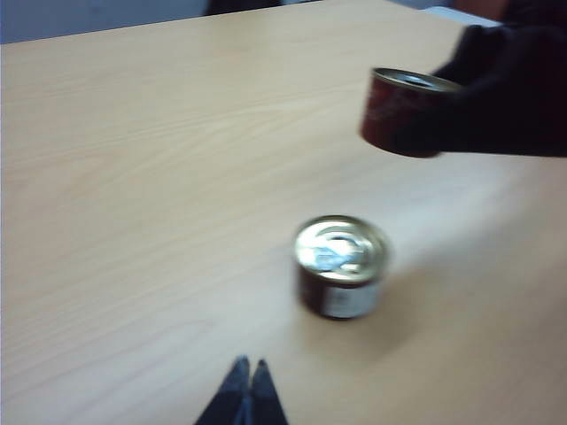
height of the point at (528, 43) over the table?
about 14.8 cm
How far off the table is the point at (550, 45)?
about 14.9 cm
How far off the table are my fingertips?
about 11.2 cm
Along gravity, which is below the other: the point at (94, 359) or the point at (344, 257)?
the point at (94, 359)
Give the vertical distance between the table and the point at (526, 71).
about 13.7 cm
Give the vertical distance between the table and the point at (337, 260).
about 3.7 cm
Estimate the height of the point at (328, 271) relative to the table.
about 3.6 cm
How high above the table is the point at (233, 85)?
about 0.0 cm
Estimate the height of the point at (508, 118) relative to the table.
about 11.5 cm
